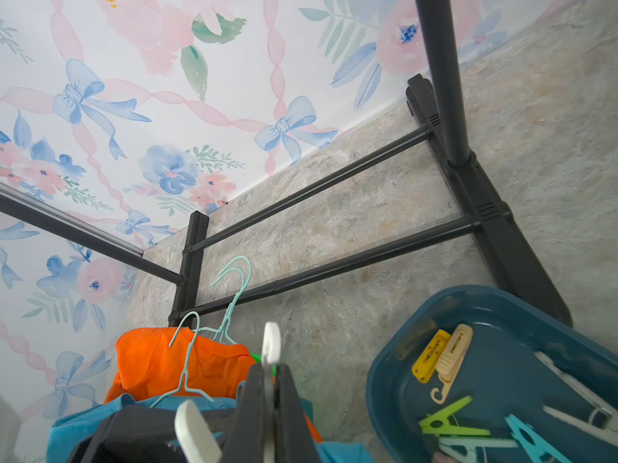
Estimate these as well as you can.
the surface at (573, 143) range from camera: 13.3in
the surface at (10, 312) depth estimate: 21.4in
more remote of the surface at (414, 228) and the surface at (119, 278): The surface at (119, 278)
